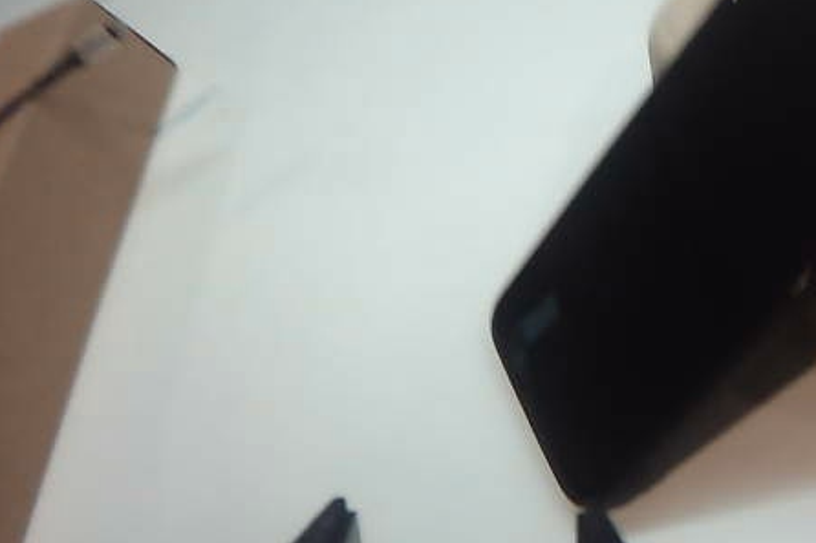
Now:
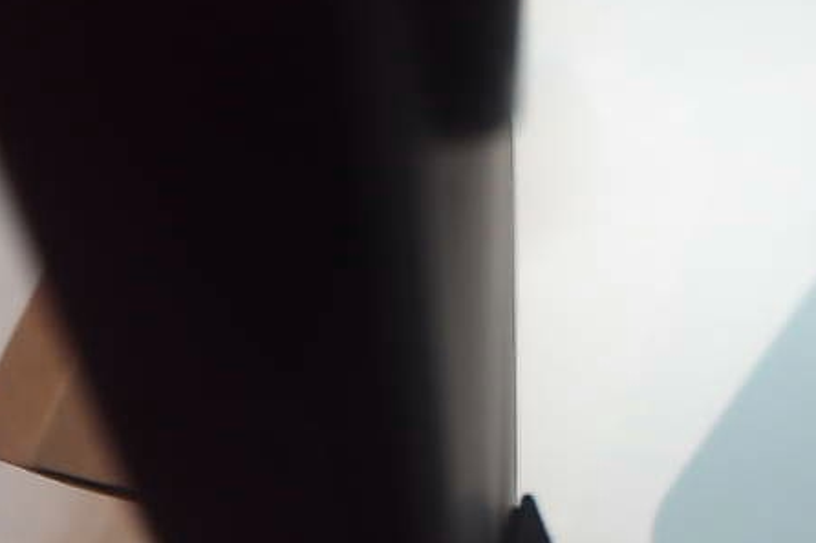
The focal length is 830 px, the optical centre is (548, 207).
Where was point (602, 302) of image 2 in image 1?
[359, 345]
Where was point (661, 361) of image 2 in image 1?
[411, 378]
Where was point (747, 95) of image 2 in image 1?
[453, 168]
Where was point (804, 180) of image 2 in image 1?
[500, 222]
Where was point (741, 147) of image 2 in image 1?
[453, 206]
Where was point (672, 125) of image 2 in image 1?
[399, 198]
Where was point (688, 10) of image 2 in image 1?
[402, 109]
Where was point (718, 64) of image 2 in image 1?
[429, 147]
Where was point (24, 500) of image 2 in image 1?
out of view
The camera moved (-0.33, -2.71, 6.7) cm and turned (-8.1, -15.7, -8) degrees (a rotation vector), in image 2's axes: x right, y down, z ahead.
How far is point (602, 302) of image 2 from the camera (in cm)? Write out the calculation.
Match in image 1: (359, 345)
Lens distortion: small
Corrected for the turn = (359, 345) rotated by (8.1, 15.7, 8) degrees = (582, 213)
Parallax in y = 213 - 302 = -89 px
Pixels from centre = 213 - 207 = 6 px
Depth = (focal length × move down - pixels from centre × move ahead) / parallax = (830 × (-2.71) - 6 × 6.7) / (-89) = (-2249.3 - 40.2) / (-89) = -2289.5 / (-89) = 25.7 cm
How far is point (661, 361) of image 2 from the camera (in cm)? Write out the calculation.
Match in image 1: (411, 378)
Lens distortion: small
Corrected for the turn = (411, 378) rotated by (8.1, 15.7, 8) degrees = (626, 253)
Parallax in y = 253 - 361 = -108 px
Pixels from centre = 253 - 207 = 46 px
Depth = (focal length × move down - pixels from centre × move ahead) / parallax = (830 × (-2.71) - 46 × 6.7) / (-108) = (-2249.3 - 308.2) / (-108) = -2557.5 / (-108) = 23.7 cm
